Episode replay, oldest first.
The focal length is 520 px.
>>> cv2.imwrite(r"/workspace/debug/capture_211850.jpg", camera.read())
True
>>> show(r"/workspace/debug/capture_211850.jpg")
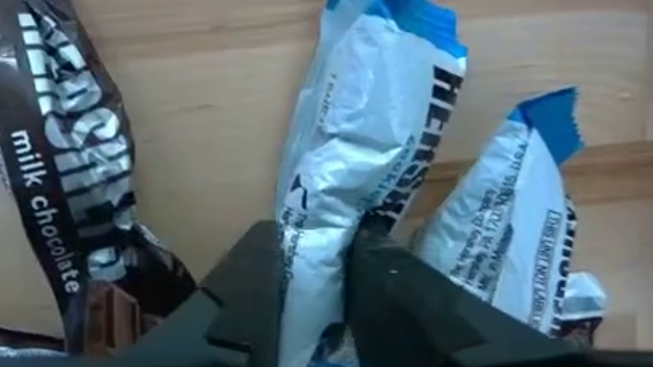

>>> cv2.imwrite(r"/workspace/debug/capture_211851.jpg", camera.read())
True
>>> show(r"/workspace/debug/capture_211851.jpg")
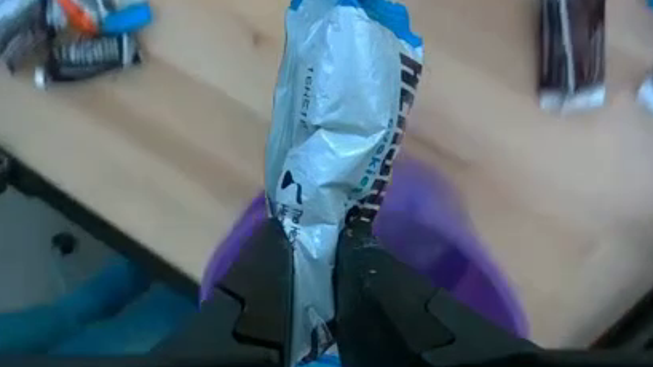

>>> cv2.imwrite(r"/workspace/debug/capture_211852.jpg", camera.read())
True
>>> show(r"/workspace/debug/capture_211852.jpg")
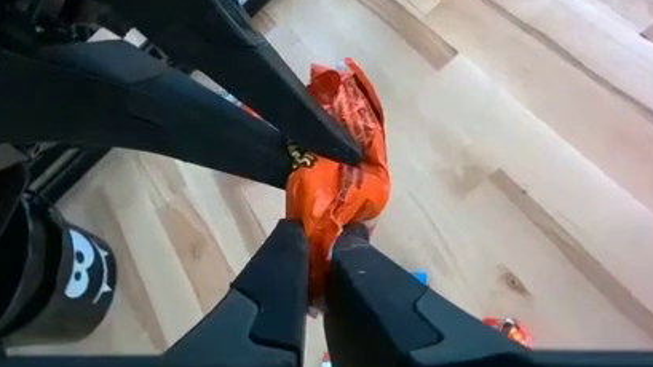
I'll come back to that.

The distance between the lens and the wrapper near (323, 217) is 4 inches.
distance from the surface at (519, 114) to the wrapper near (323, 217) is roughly 13 inches
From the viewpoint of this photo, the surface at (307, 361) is 16 inches away.
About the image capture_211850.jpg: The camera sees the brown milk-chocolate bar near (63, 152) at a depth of 3 inches.
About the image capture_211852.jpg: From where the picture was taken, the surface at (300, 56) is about 20 inches away.
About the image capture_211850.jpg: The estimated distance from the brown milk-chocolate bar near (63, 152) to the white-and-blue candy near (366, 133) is 2 inches.
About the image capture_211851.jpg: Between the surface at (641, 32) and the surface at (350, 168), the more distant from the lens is the surface at (641, 32).
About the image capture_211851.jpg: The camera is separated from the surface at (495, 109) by 12 inches.
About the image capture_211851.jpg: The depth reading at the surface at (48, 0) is 13 inches.
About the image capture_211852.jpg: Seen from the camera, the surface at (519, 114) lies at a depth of 16 inches.
